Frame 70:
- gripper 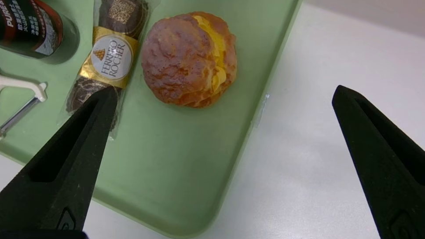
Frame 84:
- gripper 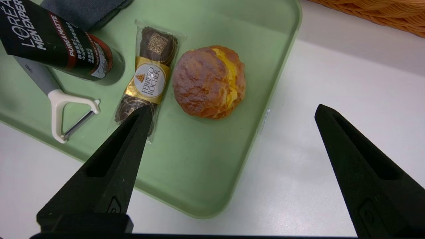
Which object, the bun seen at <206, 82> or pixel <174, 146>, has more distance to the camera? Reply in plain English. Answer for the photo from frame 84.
Comparing how far the bun seen at <206, 82> and pixel <174, 146> are from the camera, the farther is pixel <174, 146>.

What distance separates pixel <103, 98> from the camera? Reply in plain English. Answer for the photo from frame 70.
From the lens, pixel <103, 98> is about 10.4 centimetres away.

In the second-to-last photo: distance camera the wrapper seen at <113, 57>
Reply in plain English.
Looking through the camera, the wrapper seen at <113, 57> is about 22.6 centimetres away.

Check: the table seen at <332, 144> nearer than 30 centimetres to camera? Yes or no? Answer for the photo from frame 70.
Yes.

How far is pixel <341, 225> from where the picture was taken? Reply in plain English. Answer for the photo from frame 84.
The camera is separated from pixel <341, 225> by 22.1 centimetres.

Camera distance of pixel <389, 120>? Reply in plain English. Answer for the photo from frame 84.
The range from the camera to pixel <389, 120> is 22.2 centimetres.

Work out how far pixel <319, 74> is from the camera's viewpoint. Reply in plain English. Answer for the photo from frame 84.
Pixel <319, 74> sits 23.6 centimetres from the camera.

